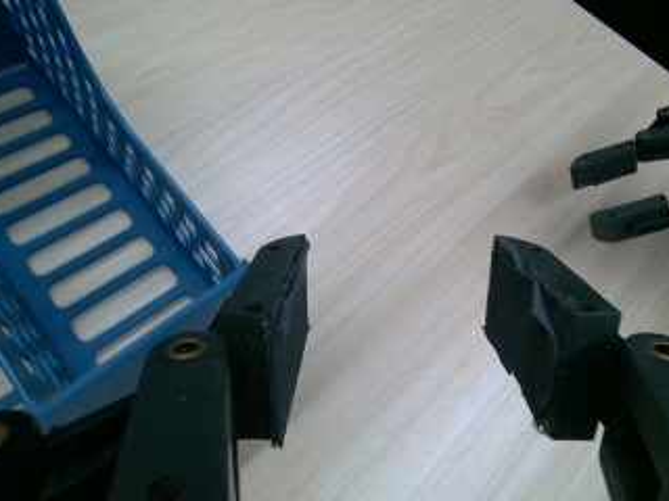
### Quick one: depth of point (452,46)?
40.4 cm

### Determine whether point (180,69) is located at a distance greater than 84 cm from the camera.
no

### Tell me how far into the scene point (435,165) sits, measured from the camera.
33.8 cm

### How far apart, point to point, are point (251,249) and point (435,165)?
15.1 cm

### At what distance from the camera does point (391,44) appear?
39.4 cm

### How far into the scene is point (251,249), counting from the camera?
28.6 cm

